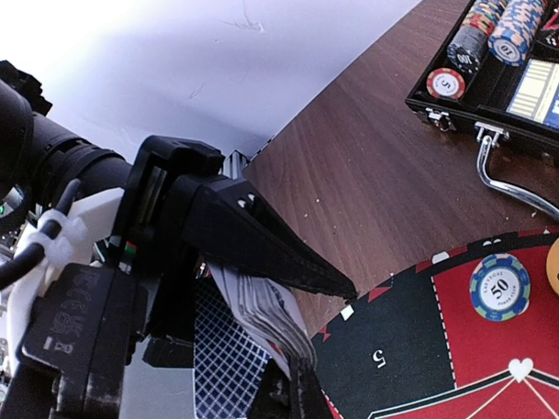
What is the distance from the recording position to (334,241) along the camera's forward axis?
31.5 centimetres

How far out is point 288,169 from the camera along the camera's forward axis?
443mm

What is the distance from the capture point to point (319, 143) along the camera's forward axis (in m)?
0.41

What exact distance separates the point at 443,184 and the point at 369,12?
37.5 cm

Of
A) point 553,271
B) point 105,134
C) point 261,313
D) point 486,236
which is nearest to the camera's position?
point 261,313

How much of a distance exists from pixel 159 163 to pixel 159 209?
0.02 m

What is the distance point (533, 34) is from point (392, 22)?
26.8cm

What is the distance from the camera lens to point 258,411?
0.207 ft

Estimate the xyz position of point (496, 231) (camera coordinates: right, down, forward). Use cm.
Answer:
(15.9, 1.7, 19.1)

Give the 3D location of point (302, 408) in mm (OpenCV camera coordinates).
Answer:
(5, 48, 64)

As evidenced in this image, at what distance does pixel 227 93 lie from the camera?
1.735ft

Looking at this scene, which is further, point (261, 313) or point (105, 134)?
point (105, 134)

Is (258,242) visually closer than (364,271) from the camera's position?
Yes

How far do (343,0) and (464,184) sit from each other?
38.9cm

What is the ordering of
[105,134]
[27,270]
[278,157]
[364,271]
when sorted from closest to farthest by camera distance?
[27,270]
[364,271]
[278,157]
[105,134]

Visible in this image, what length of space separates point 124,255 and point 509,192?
243mm

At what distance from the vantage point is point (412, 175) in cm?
27.5

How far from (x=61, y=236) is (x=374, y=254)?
251 millimetres

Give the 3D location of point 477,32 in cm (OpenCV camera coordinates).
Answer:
(19.0, -17.0, 22.3)

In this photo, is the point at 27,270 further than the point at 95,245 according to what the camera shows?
No

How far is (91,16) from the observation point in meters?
0.38

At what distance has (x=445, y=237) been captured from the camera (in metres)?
0.22

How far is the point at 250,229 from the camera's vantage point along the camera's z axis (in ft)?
0.36
